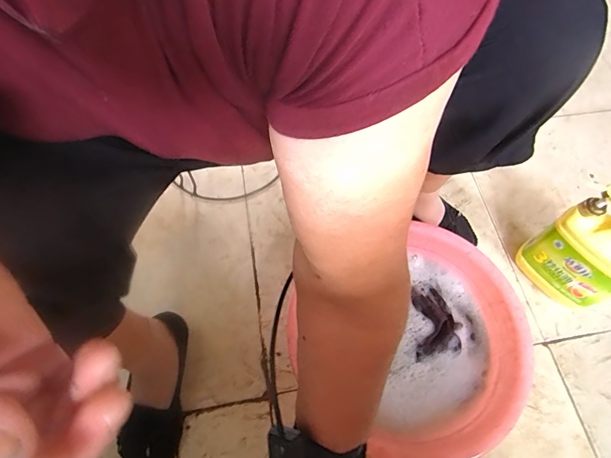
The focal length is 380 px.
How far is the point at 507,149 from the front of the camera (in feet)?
1.637

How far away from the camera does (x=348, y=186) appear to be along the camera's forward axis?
7.62 inches

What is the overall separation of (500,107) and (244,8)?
454 millimetres

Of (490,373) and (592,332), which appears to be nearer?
(490,373)

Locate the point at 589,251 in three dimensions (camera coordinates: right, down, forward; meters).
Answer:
(0.438, 0.035, 0.575)

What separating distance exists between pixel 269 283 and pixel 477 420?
39.9cm

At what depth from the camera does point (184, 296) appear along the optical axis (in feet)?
2.400

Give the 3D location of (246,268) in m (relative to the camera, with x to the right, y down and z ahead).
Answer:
(-0.115, 0.077, 0.737)

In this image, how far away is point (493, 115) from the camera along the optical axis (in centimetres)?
50.0

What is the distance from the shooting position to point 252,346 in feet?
2.234

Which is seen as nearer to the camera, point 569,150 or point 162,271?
point 162,271

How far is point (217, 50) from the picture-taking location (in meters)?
0.151

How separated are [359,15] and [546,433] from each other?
72.5 cm

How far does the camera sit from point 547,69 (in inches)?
16.16

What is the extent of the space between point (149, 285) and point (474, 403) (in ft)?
1.964

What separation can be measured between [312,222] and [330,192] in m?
0.030

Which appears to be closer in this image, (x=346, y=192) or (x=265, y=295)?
(x=346, y=192)

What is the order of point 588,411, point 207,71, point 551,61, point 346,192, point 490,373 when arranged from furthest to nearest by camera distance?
point 588,411, point 490,373, point 551,61, point 346,192, point 207,71

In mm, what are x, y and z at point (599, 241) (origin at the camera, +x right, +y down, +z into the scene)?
(448, 20, 568)

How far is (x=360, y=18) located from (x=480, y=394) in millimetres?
577

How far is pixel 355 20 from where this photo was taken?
0.429 ft

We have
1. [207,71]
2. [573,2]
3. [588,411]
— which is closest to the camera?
[207,71]

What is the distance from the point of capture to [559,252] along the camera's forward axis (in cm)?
61.9
